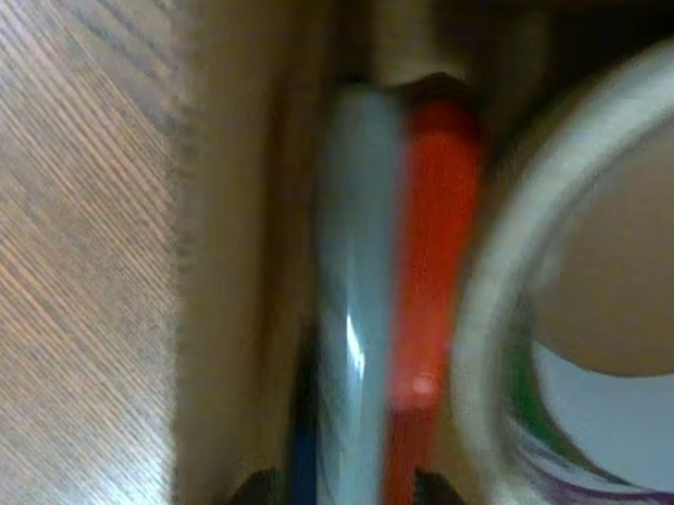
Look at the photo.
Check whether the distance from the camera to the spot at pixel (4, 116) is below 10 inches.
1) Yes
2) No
1
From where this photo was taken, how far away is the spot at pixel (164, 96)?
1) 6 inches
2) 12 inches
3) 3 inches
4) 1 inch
1
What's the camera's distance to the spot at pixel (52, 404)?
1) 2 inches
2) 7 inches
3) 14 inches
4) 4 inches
2
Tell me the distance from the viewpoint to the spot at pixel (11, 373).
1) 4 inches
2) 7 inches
2
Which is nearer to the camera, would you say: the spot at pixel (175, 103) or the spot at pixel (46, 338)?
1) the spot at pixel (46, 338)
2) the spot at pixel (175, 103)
2
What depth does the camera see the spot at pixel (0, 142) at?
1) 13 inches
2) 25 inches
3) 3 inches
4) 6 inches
4
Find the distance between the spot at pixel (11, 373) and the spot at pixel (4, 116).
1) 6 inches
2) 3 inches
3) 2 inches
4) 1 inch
2
